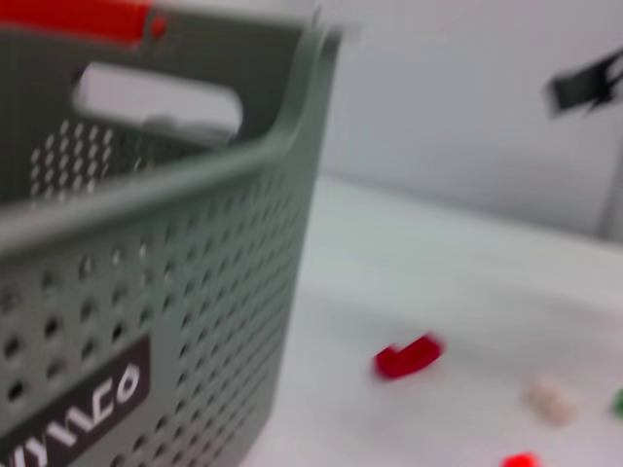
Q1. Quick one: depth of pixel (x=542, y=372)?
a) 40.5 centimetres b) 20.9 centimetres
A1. a) 40.5 centimetres

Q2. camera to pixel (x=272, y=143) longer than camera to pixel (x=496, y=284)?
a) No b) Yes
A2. a) No

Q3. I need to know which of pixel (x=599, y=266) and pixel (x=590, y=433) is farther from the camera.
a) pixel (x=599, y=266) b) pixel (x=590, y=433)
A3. a) pixel (x=599, y=266)

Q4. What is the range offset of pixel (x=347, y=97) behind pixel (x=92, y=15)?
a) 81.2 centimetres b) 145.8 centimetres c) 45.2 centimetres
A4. c) 45.2 centimetres

